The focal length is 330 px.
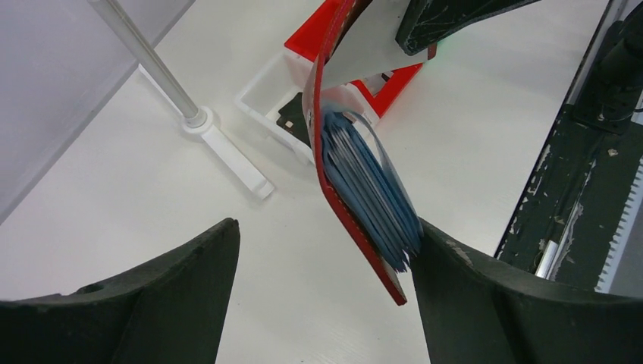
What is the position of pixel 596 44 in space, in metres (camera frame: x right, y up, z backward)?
(0.422, 0.217, -0.509)

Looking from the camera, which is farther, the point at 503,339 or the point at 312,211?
the point at 312,211

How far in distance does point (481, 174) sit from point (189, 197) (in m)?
0.444

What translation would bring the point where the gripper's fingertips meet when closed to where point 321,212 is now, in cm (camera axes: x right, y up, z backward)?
(-0.5, -2.5, -33.2)

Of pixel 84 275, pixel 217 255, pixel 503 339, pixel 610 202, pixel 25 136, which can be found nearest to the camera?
pixel 503 339

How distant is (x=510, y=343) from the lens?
2.56 inches

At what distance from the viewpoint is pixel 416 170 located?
0.484 m

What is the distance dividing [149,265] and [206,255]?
0.018m

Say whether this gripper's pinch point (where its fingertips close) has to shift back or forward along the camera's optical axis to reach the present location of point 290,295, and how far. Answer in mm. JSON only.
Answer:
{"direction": "forward", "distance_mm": 298}

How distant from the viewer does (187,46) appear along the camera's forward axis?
63.2cm

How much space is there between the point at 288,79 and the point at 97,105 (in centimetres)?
37.8

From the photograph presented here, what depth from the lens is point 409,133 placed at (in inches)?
19.91

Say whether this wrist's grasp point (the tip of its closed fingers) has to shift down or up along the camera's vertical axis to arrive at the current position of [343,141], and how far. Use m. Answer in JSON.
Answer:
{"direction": "up", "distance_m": 0.032}

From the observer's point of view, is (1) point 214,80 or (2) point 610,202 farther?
(1) point 214,80

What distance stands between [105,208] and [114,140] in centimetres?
12.7

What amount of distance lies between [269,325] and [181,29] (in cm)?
58.3

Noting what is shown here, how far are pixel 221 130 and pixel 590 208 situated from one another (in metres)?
0.556

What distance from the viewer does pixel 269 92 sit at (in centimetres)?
52.0

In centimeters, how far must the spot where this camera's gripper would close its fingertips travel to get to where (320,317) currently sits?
32.5

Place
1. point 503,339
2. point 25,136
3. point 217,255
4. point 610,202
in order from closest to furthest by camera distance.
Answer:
point 503,339 < point 217,255 < point 610,202 < point 25,136

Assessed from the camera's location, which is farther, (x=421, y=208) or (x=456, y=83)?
(x=456, y=83)

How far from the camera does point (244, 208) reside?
49.9cm

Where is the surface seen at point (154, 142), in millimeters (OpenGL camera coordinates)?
(-298, 69, -563)

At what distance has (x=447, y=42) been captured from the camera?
552 mm

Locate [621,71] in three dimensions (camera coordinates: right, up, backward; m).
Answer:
(0.412, 0.156, -0.454)

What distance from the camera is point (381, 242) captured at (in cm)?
11.8

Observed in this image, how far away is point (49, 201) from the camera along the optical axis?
55.1 cm
